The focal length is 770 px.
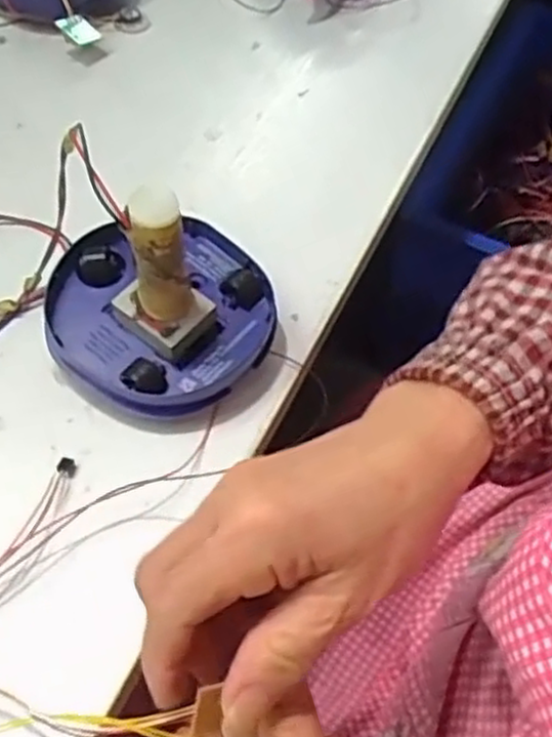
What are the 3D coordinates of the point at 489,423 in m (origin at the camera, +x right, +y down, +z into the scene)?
(0.076, 0.020, 0.275)

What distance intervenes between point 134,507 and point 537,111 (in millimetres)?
753

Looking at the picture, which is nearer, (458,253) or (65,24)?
(65,24)

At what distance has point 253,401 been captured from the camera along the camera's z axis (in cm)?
38.0

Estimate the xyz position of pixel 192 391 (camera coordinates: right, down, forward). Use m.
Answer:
(-0.040, 0.011, 0.364)

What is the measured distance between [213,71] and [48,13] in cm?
12.4

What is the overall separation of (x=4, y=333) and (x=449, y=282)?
0.42 m

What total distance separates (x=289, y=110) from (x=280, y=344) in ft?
0.69

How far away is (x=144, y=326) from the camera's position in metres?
0.37

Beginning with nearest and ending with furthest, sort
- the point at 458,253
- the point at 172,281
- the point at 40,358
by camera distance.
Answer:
1. the point at 172,281
2. the point at 40,358
3. the point at 458,253

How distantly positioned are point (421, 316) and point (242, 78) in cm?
26.1

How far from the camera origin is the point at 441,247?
2.219 feet

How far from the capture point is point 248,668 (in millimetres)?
251

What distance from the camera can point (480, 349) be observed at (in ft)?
0.96

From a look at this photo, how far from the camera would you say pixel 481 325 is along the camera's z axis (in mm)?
305

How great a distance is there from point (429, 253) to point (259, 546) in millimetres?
478

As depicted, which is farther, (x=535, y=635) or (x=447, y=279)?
(x=447, y=279)

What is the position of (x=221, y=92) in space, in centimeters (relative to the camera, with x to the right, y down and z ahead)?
(-3.6, -18.4, 52.0)

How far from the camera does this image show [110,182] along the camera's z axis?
49.2 cm

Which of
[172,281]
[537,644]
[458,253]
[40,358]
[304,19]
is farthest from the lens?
[458,253]

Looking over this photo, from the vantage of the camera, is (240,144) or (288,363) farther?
(240,144)

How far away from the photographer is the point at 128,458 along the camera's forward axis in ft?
1.19

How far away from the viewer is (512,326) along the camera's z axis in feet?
0.99
